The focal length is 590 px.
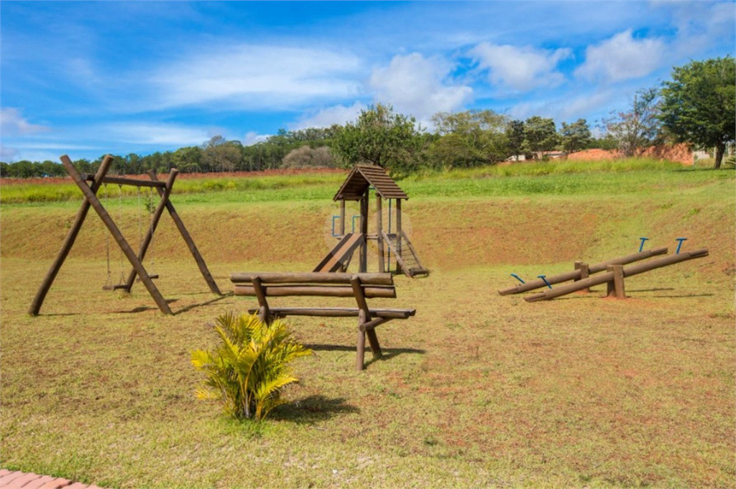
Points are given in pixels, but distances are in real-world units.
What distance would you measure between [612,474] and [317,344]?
4811 mm

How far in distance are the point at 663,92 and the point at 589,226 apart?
2373 centimetres

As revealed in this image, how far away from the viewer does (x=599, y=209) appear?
22.9 meters

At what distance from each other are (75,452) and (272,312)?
354 centimetres

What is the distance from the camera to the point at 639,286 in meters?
14.2

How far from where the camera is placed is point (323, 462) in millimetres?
4574

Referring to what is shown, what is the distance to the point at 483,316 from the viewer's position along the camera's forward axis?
10578 millimetres

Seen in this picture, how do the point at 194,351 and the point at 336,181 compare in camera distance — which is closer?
the point at 194,351

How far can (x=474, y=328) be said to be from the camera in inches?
375

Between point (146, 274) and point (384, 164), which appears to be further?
point (384, 164)

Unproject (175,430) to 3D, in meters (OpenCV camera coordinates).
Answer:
(-1.70, 1.64, 5.21)

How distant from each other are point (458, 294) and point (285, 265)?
9016 mm

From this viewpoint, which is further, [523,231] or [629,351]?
[523,231]

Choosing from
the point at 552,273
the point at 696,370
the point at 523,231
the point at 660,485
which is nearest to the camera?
the point at 660,485

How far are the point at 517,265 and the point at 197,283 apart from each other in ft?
34.0

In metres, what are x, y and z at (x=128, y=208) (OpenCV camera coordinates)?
(-12.18, -1.83, 30.06)

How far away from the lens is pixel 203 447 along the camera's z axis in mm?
4832

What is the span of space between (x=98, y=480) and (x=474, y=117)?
74.5m

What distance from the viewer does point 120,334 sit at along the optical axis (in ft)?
30.5

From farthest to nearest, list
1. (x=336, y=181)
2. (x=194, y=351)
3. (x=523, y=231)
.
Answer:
(x=336, y=181)
(x=523, y=231)
(x=194, y=351)

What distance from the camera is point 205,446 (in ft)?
15.9

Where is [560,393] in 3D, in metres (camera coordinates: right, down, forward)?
(2.03, 1.57, 6.21)

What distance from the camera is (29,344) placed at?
8.74m
